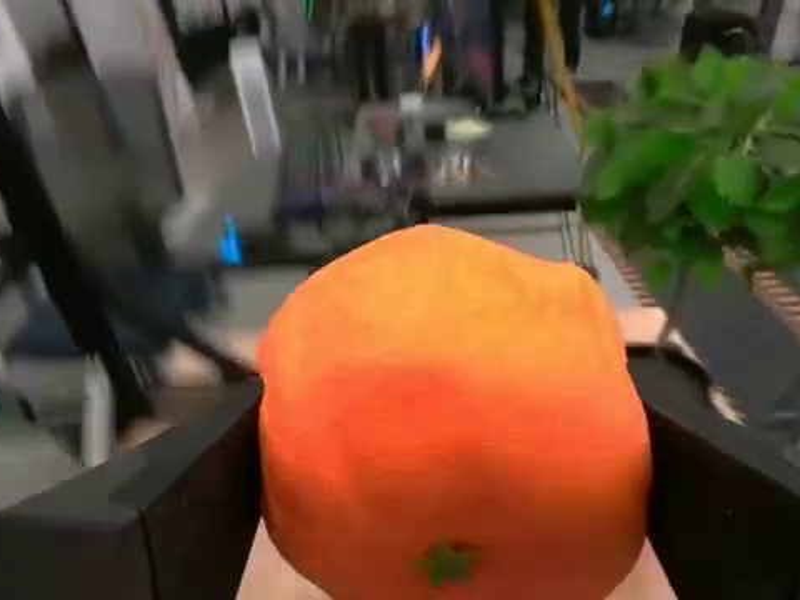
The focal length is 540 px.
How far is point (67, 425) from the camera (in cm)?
73.6
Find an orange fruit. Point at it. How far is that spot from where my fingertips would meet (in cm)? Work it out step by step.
Where the fingertips would meet: pixel (449, 396), depth ≈ 10.9 cm
Orange fruit: pixel (455, 442), depth ≈ 7.8 cm
Forward = object depth - fingertip depth = 7.8 - 10.9 = -3.1 cm
Right of the fingertips ≈ -0.2 cm
Down from the fingertips ≈ 0.1 cm
Distance = sqrt(forward^2 + right^2 + down^2) = sqrt((-3.1)^2 + (-0.2)^2 + 0.1^2) = 3.1 cm
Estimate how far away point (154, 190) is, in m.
1.608
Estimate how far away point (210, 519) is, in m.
0.072
